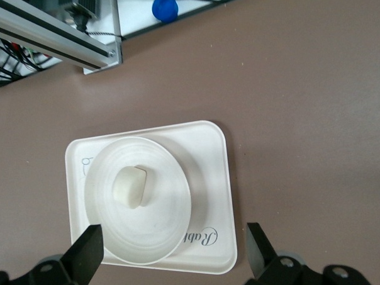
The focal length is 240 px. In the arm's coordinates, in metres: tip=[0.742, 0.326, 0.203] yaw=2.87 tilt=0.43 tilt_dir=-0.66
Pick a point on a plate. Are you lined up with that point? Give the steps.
Plate: at (159, 233)
Where the gripper would land: (237, 185)
Error right in the picture ≈ -0.127 m
Error up in the picture ≈ -0.081 m
Picture right, in the arm's axes = (cos(yaw), sin(yaw)) = (cos(2.87), sin(2.87)) = (-0.963, 0.268)
Picture up, in the arm's axes = (-sin(yaw), cos(yaw)) = (-0.268, -0.963)
Move = error right × picture right + error up × picture up = -0.127 × (-0.963, 0.268) + (-0.081) × (-0.268, -0.963) = (0.144, 0.044) m
New position = tip + move = (0.742, 0.326) + (0.144, 0.044) = (0.886, 0.370) m
Distance to move = √(0.144² + 0.044²) = 0.151 m
Lined up (within 0.02 m)? 0.151 ≥ 0.02, so no
